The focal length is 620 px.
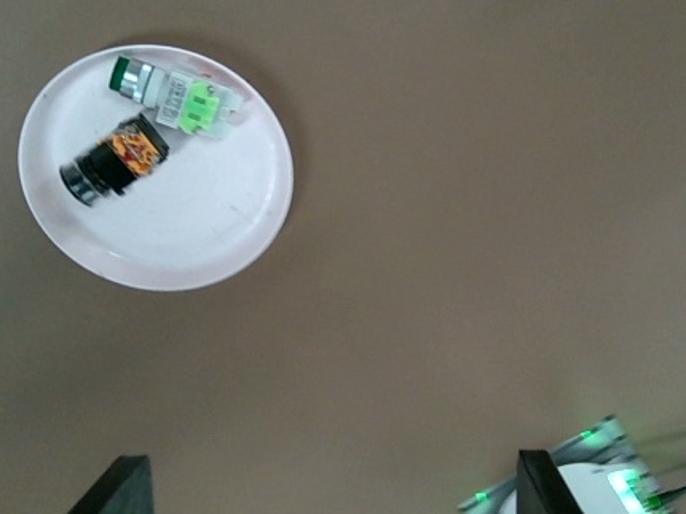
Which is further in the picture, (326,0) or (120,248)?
(120,248)

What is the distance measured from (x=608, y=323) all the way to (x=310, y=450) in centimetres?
31.4

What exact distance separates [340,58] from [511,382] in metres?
0.354

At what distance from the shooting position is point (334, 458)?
61.8 cm

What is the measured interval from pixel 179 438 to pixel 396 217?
0.286m

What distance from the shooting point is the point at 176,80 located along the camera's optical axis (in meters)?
0.404

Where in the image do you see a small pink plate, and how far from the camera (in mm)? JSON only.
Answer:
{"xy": [203, 230], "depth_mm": 486}

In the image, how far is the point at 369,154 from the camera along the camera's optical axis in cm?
47.5

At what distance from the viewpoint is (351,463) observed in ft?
2.050

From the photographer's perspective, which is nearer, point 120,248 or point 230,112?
point 230,112

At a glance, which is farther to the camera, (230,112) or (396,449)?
(396,449)

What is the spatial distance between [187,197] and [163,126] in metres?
0.056

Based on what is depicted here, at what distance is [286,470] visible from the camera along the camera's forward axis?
616 mm

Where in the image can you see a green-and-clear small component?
(190, 98)

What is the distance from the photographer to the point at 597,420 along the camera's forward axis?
2.118ft

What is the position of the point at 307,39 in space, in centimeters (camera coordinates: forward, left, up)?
(42.9, 2.5, 15.3)

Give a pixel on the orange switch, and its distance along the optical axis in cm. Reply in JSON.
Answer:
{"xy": [117, 157], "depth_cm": 42.3}

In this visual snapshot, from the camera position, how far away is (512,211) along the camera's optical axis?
0.515m

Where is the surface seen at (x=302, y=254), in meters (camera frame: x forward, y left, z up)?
(0.509, 0.033, 0.002)

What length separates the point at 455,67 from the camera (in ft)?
1.481
